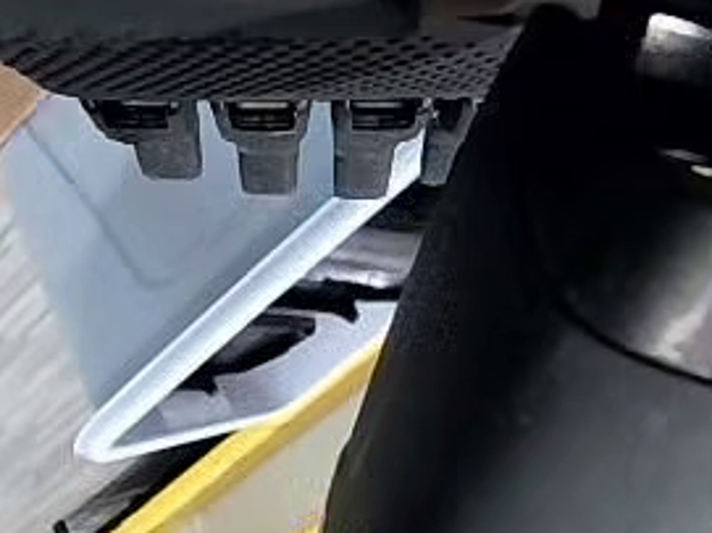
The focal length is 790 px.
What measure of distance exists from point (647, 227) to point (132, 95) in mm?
66

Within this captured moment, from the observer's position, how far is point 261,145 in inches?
5.34

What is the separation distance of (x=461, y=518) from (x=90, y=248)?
63.9 cm

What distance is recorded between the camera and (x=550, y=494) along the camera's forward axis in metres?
0.062

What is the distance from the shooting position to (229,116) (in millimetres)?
125

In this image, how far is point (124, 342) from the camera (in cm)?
62.9

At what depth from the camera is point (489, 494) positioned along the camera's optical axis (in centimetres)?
6.4

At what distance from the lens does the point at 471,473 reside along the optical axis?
0.064 metres

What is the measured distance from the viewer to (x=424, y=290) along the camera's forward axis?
0.068 m

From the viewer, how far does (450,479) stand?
0.065 meters

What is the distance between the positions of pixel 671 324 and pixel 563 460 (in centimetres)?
1.4

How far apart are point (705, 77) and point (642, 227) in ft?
0.035

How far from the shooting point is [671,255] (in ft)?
0.172

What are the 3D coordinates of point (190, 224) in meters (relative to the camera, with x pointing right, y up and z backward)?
(-0.128, 0.031, -0.611)

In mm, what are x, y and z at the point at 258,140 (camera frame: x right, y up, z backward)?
(-16, 21, -133)

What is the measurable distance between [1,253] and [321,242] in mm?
772

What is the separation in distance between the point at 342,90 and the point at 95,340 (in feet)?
1.978

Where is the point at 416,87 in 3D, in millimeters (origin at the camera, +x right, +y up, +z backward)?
(6, 18, -83)
